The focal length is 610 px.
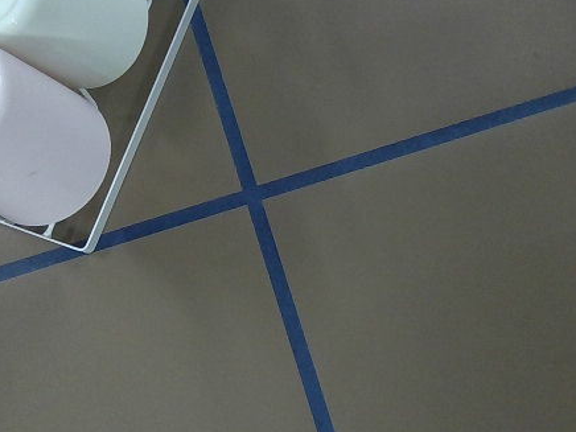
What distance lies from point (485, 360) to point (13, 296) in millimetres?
298

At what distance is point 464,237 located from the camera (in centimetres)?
39.2

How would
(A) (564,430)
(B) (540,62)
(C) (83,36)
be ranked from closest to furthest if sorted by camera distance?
(C) (83,36) → (A) (564,430) → (B) (540,62)

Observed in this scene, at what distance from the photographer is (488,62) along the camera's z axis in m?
0.411

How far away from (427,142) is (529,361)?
147 millimetres

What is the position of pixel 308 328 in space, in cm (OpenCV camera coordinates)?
(1.2, 7.0, 38.4)

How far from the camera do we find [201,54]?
41.4 cm

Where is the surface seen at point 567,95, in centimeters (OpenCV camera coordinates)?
(18.0, -7.8, 40.6)

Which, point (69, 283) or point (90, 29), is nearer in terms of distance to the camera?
point (90, 29)

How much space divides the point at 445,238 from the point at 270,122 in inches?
5.31

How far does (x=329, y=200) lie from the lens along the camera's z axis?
397 millimetres

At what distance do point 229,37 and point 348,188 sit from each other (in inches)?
5.18

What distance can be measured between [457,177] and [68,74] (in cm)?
24.3

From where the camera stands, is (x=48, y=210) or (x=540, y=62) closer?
(x=48, y=210)

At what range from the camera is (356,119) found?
406 millimetres

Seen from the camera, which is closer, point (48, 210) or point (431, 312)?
point (48, 210)

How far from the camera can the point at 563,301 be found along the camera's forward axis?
1.263 feet

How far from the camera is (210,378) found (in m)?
0.379

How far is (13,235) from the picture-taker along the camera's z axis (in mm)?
395

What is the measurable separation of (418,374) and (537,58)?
8.59 inches

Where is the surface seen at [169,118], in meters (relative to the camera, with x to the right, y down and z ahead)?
(-0.079, -0.066, 0.407)

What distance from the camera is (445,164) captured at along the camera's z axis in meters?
0.400

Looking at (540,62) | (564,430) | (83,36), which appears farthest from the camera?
(540,62)
